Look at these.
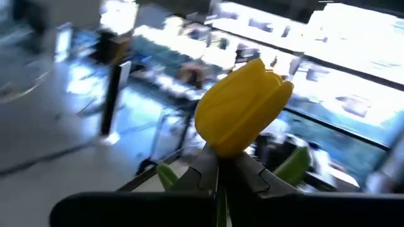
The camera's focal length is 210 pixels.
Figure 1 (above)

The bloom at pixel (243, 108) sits 0.08 meters from the camera.
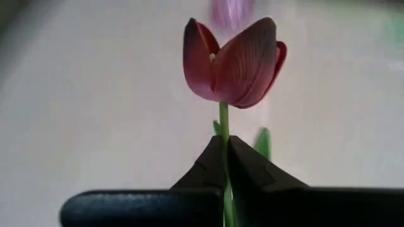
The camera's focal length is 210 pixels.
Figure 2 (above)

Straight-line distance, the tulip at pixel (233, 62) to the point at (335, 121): 0.25 meters.
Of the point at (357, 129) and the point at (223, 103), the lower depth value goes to the point at (223, 103).
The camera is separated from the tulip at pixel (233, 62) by 0.10 meters.
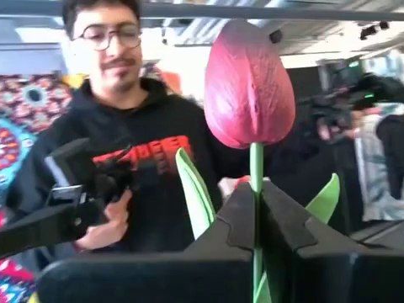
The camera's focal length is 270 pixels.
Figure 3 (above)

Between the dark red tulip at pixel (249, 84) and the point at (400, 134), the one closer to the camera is the dark red tulip at pixel (249, 84).
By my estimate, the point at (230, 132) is 0.10 meters from the camera.
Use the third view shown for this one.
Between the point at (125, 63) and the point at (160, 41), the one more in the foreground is the point at (125, 63).
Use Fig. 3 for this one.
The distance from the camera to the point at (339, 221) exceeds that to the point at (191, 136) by 1.95 meters.
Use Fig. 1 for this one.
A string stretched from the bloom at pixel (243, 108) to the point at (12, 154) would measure 2.33 meters.
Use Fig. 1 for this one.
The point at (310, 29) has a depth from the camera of 3.06 meters.
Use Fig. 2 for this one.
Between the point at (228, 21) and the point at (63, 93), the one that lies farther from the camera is the point at (228, 21).
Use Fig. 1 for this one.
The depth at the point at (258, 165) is 0.08 meters.
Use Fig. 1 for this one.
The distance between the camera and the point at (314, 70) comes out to 3.18 meters.
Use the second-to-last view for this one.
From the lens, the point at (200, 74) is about 0.10 meters away.
